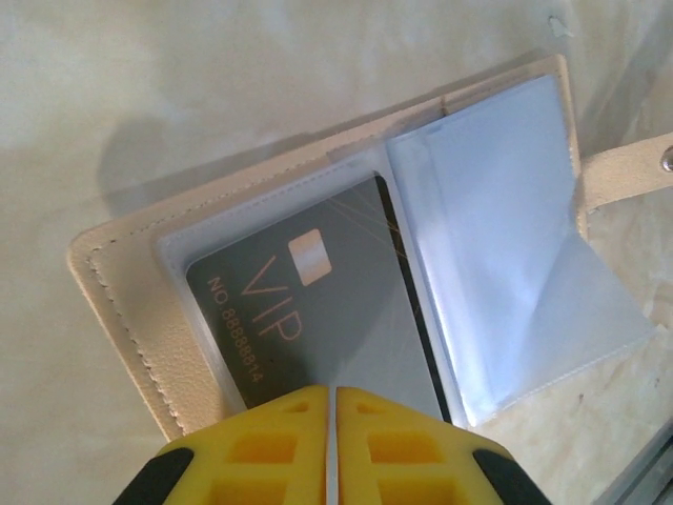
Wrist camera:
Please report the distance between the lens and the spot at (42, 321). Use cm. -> 7.5 cm
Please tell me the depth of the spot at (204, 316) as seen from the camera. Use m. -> 0.089 m
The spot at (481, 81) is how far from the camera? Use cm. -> 13.1 cm
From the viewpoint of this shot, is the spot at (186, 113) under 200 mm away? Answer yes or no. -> yes
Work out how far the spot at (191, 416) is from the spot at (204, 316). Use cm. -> 2.3 cm
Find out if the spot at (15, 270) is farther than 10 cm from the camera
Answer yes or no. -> no
